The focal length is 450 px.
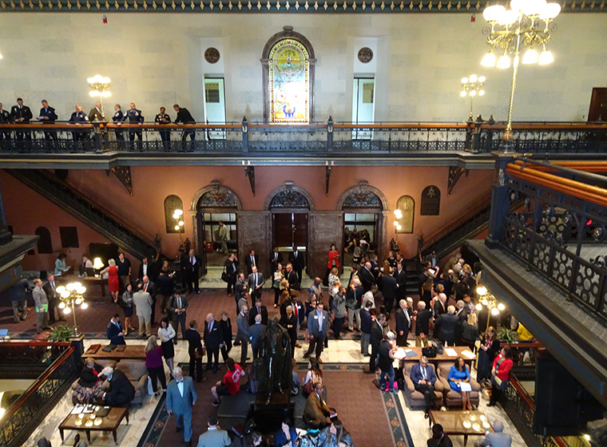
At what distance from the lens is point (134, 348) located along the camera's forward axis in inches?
402

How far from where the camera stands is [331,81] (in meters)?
15.1

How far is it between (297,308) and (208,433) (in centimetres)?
455

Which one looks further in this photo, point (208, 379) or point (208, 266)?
point (208, 266)

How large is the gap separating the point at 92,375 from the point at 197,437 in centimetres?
241

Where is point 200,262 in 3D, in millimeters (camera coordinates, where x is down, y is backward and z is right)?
(1343, -15531, -3558)

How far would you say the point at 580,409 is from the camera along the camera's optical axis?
4.83 metres

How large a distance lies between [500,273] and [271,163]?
9.54 meters

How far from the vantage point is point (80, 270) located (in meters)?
15.2

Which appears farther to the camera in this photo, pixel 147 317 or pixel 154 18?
pixel 154 18

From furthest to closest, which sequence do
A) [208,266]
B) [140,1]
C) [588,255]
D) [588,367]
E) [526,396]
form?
[208,266] → [140,1] → [526,396] → [588,255] → [588,367]

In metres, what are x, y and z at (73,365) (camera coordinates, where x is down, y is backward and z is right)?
(3.08, -9.74, -5.01)

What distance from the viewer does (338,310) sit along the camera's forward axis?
37.2 ft

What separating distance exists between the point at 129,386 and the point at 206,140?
25.1 ft

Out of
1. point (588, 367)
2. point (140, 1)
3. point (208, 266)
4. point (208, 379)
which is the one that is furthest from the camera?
point (208, 266)

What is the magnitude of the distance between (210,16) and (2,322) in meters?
11.1

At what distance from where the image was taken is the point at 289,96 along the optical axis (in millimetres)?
15453

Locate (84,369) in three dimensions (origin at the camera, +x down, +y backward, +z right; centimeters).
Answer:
(285, -870, -426)

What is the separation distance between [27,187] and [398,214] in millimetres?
12681

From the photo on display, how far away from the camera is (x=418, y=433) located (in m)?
8.38

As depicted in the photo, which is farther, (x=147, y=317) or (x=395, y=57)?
(x=395, y=57)

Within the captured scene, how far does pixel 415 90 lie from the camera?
15.2 metres

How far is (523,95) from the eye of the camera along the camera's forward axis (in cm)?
1530
